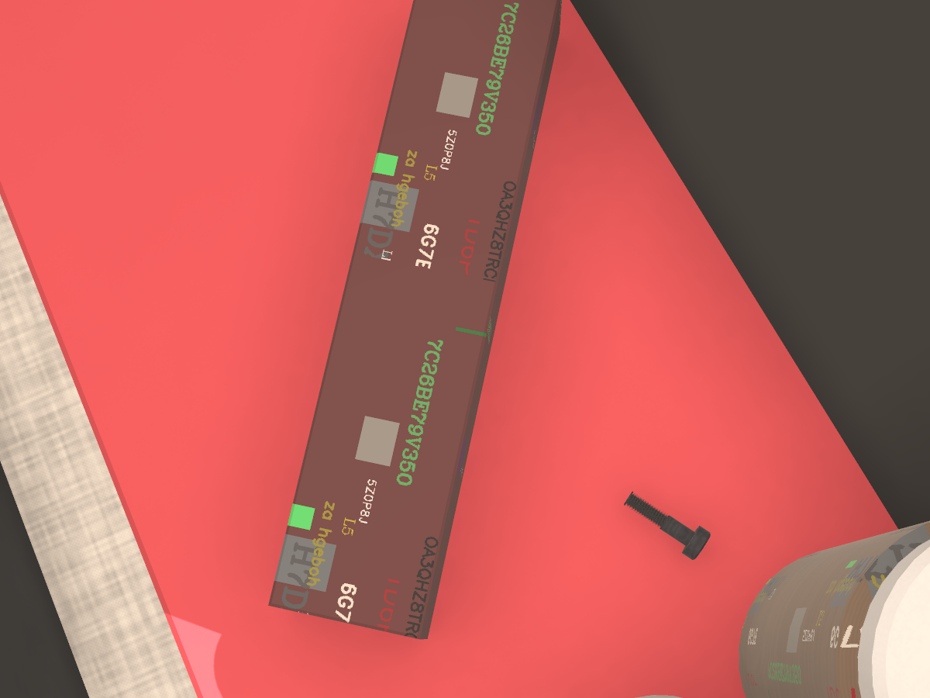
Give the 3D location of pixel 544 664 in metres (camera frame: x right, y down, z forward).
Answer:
(0.023, 0.090, 0.406)

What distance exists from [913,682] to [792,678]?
6.7 centimetres

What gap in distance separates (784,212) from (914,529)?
104mm

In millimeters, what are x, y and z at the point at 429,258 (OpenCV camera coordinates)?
(-10, -25, 394)

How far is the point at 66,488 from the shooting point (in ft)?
3.375

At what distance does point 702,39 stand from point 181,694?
0.766 m

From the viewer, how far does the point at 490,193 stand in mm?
398

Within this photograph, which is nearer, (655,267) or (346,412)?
(346,412)

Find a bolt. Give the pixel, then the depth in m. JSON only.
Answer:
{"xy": [672, 526], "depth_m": 0.406}

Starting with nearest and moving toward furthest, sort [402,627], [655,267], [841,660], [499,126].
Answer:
[841,660], [402,627], [499,126], [655,267]

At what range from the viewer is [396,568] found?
37.8 centimetres

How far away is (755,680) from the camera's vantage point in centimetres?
37.4

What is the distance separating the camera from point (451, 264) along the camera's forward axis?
39.4cm

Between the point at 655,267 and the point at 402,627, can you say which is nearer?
the point at 402,627

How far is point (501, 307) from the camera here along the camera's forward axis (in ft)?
1.403

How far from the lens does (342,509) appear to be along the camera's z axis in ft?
1.252

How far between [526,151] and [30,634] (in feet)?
2.171

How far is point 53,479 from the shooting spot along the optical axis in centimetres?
103.0
